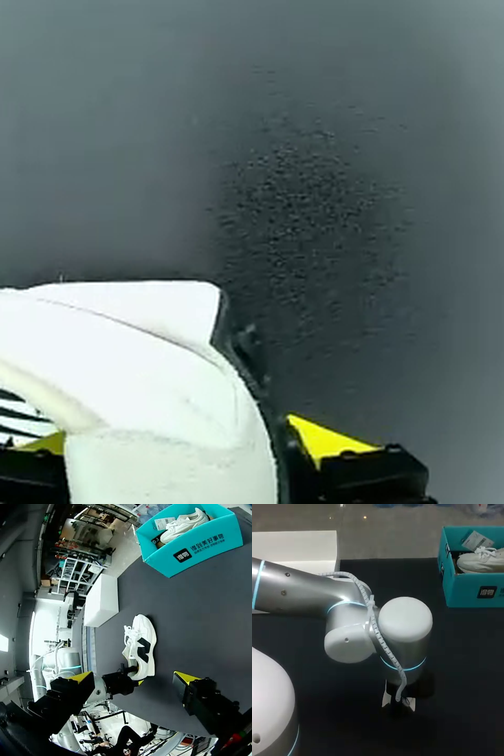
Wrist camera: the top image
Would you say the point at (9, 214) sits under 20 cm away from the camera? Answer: Yes
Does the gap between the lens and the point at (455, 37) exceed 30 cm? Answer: No
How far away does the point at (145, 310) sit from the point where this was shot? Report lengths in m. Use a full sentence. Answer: The distance between the lens and the point at (145, 310) is 0.117 m.
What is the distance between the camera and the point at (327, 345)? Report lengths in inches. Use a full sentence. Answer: The distance from the camera to the point at (327, 345) is 5.6 in.
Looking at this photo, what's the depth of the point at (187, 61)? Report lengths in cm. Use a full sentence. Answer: Along the camera's viewing axis, the point at (187, 61) is 14.4 cm out.
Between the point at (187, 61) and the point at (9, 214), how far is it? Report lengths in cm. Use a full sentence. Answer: The distance of the point at (9, 214) from the point at (187, 61) is about 9.7 cm.
